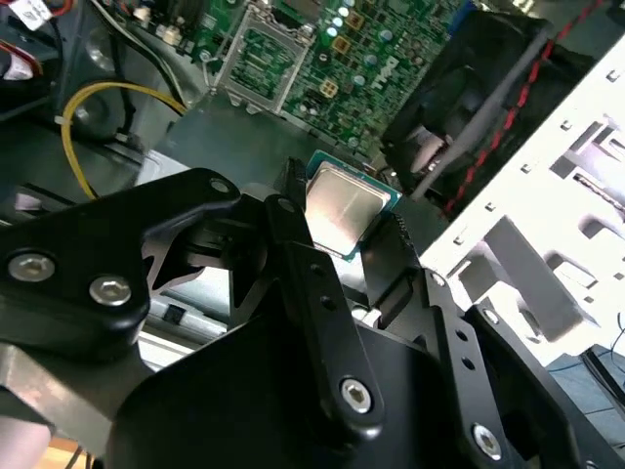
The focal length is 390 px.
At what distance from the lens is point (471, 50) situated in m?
0.218

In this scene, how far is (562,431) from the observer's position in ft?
0.275

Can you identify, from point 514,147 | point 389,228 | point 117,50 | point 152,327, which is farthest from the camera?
point 117,50

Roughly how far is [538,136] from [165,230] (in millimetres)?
151

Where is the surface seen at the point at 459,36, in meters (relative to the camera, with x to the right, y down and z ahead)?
(0.088, -0.117, 0.228)

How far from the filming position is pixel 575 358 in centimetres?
177.8

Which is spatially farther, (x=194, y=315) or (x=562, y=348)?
(x=562, y=348)

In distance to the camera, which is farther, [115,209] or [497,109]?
[497,109]

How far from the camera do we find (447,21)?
0.273 metres

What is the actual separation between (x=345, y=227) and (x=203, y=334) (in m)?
0.123

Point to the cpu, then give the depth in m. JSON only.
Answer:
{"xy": [343, 207], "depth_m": 0.149}

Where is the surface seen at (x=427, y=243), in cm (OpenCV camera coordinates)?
(5.8, 0.6, 19.4)

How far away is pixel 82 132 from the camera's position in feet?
1.062

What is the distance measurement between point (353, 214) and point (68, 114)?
0.205m

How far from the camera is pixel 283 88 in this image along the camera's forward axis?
0.937 ft

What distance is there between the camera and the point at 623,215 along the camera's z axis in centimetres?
37.0

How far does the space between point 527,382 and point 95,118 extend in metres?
0.351

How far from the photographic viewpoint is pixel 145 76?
0.302 m
